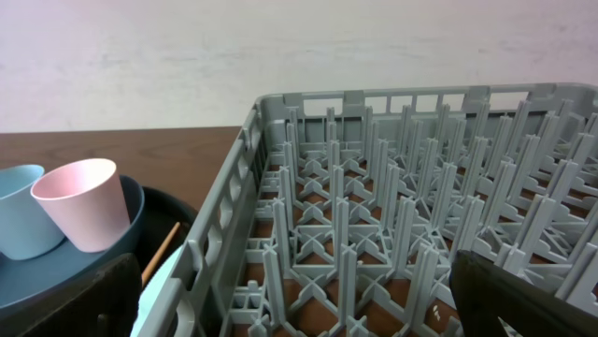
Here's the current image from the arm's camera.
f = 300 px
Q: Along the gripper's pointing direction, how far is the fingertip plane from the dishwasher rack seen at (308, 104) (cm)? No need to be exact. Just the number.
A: 42
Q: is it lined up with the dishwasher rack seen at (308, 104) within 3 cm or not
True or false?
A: False.
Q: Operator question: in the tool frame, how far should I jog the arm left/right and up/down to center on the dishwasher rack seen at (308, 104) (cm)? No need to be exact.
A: right: 2 / down: 4
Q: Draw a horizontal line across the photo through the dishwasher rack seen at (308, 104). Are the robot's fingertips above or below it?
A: Below.
